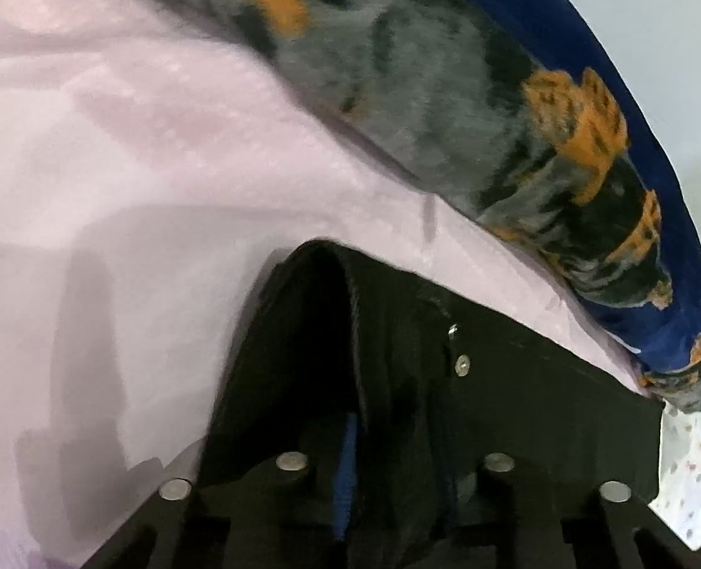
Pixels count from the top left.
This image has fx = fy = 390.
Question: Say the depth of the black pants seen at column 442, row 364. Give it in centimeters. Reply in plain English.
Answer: It's 15.9cm away.

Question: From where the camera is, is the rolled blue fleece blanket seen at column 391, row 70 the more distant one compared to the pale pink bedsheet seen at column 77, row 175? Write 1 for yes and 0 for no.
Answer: 1

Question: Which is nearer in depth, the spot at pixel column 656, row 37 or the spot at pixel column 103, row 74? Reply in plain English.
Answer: Looks like the spot at pixel column 103, row 74.

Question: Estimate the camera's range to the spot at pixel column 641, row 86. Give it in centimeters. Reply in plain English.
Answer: Depth: 22.0cm.

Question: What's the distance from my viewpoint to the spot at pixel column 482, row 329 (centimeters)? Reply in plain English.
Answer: The spot at pixel column 482, row 329 sits about 18.7cm away.

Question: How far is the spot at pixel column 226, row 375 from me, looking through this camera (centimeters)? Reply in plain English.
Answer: 11.2cm or so.

